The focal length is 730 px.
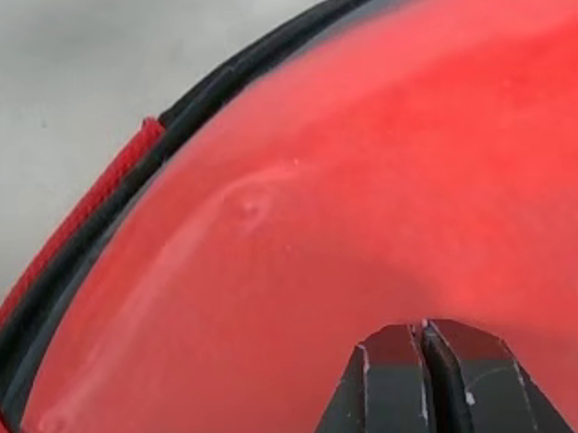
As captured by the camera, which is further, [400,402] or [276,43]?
[276,43]

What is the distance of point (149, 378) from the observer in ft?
0.368

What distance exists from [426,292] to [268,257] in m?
0.026

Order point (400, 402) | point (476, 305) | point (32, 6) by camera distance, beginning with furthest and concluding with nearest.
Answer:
point (32, 6)
point (476, 305)
point (400, 402)

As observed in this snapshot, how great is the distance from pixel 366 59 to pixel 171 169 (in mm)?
38

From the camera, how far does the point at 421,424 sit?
0.071 meters

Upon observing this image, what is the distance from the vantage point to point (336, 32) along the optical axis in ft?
0.425

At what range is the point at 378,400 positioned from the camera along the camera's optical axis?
0.073 m

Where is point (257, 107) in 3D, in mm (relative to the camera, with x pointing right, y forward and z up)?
(-5, 126, 18)

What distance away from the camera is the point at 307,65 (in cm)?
12.7

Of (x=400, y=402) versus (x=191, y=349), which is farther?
(x=191, y=349)

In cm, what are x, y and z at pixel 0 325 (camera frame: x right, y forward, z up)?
(-4.9, 12.4, -1.9)

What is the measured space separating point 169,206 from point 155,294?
0.050 feet

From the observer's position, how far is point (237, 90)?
0.134 m

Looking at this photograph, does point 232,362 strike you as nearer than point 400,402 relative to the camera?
No

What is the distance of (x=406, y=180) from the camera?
11.8cm

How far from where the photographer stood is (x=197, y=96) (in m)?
0.135

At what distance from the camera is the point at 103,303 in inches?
4.67

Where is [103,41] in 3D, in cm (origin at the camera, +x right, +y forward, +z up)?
(-3.8, 15.3, 3.6)

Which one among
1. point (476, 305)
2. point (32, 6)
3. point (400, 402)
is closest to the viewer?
point (400, 402)

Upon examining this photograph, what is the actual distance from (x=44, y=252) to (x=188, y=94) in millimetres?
39
